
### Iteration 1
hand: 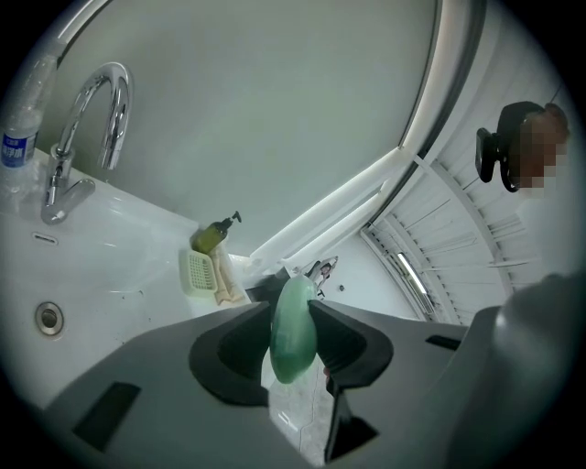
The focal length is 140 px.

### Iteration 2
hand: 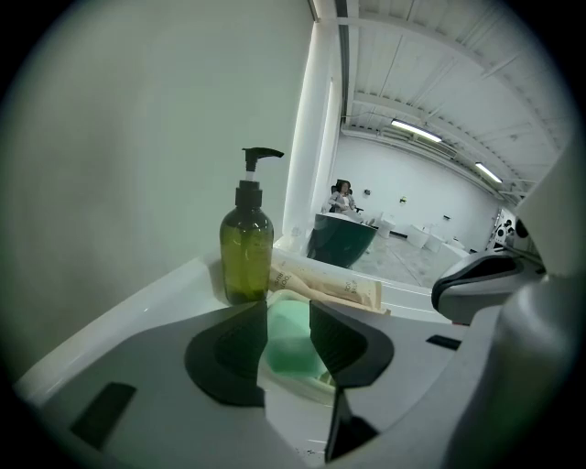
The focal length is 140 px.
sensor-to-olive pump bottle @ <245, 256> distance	13 cm
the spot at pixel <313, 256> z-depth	174 cm
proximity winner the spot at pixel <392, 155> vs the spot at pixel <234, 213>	the spot at pixel <234, 213>
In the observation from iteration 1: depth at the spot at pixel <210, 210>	62 cm
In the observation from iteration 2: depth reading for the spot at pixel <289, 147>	83 cm
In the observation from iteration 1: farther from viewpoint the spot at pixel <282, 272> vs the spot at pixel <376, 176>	the spot at pixel <282, 272>
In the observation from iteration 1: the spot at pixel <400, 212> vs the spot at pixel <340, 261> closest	the spot at pixel <400, 212>
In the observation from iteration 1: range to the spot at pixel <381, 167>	119 cm
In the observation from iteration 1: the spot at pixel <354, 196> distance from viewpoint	121 cm
